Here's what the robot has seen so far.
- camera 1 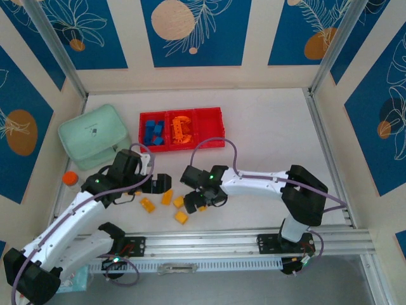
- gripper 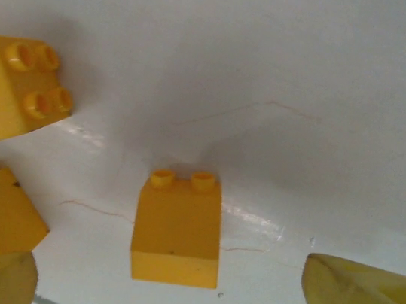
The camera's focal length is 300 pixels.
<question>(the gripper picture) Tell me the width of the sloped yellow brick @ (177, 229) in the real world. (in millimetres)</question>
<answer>31 mm</answer>
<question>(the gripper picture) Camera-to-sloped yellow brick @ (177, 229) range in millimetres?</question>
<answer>107 mm</answer>
